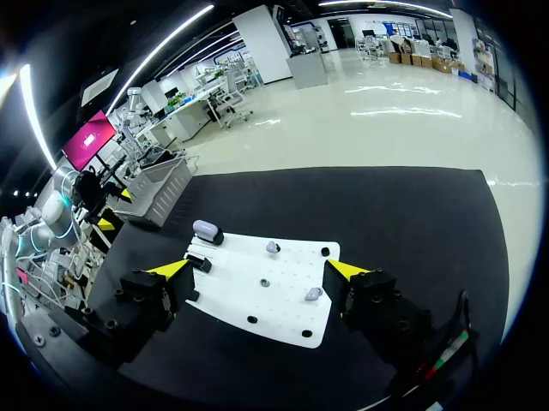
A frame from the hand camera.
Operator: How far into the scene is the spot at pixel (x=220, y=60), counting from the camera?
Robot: About 4.85 meters from the camera.
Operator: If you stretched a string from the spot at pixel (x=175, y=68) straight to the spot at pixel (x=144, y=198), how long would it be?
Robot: That's roughly 6.99 meters.
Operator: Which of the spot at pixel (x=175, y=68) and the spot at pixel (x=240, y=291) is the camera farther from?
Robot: The spot at pixel (x=175, y=68) is the more distant one.
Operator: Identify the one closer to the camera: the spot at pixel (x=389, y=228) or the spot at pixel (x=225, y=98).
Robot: Pretty sure it's the spot at pixel (x=389, y=228).
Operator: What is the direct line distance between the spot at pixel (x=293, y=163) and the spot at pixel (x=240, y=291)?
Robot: Straight line: 1.58 meters.
